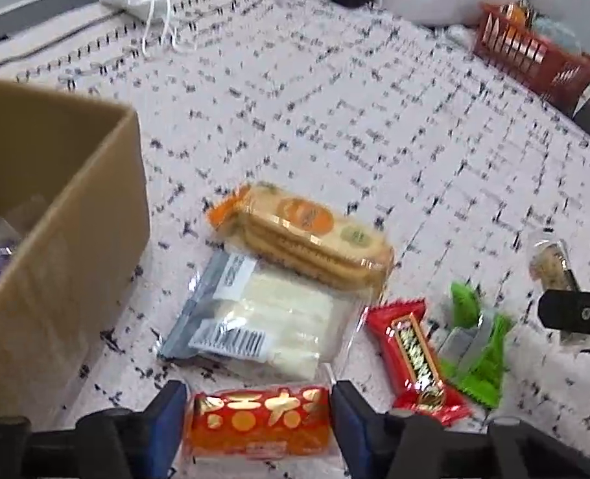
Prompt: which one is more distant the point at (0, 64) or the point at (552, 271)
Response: The point at (0, 64)

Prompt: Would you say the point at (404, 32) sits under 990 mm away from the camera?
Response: Yes

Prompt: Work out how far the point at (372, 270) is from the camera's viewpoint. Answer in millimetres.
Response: 247 mm

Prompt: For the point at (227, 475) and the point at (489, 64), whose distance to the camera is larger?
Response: The point at (489, 64)

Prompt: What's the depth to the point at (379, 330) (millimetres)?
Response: 233 mm

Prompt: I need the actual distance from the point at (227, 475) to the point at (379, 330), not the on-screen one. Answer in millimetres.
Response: 101 mm

